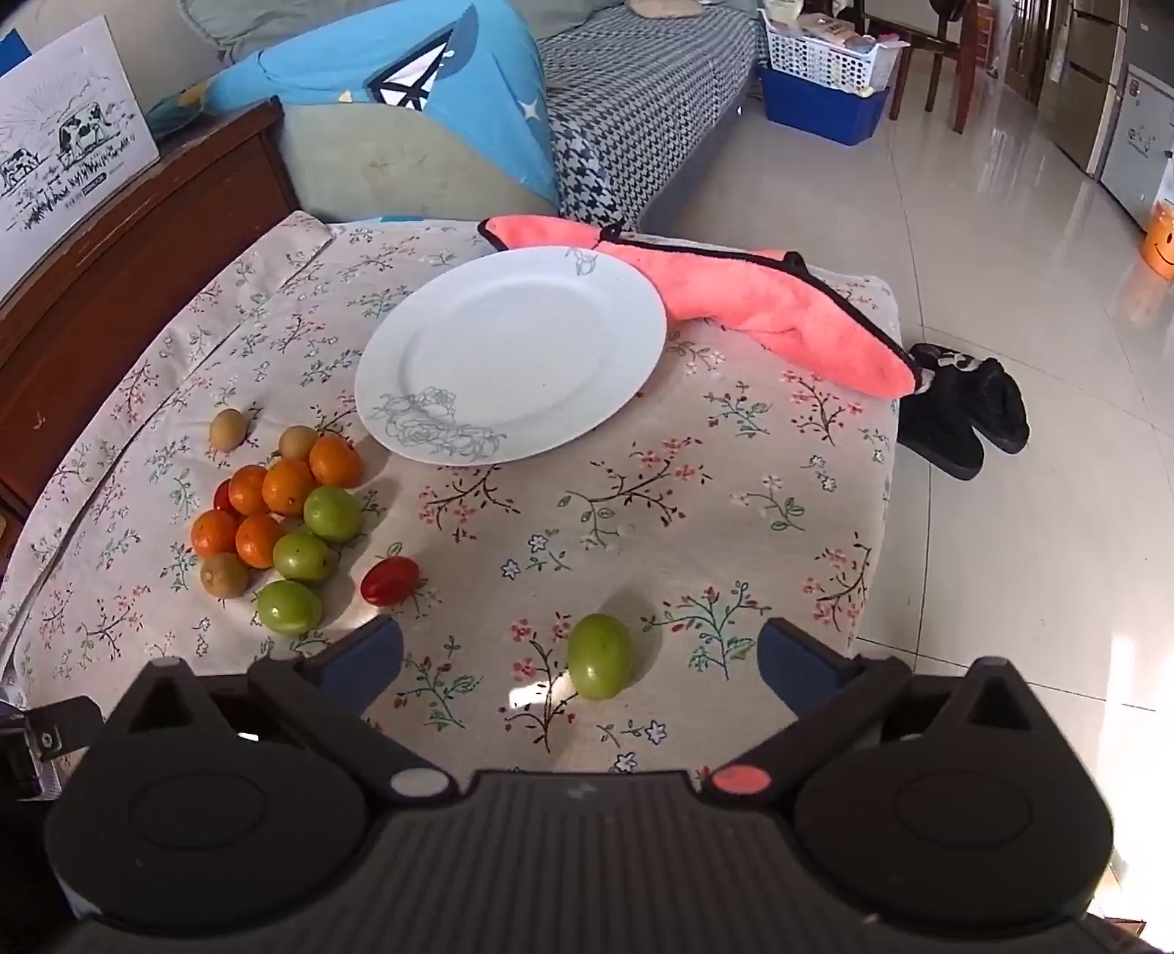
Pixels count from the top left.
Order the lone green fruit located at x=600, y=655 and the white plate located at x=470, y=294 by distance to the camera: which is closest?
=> the lone green fruit
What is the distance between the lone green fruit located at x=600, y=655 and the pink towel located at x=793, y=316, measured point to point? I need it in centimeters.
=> about 23.0 centimeters
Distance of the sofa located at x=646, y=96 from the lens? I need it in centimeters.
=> about 66.4 centimeters
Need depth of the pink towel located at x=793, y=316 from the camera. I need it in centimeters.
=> about 30.3 centimeters
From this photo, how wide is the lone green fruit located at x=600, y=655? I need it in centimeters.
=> about 2.8 centimeters
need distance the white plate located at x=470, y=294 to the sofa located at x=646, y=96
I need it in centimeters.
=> about 56.8 centimeters
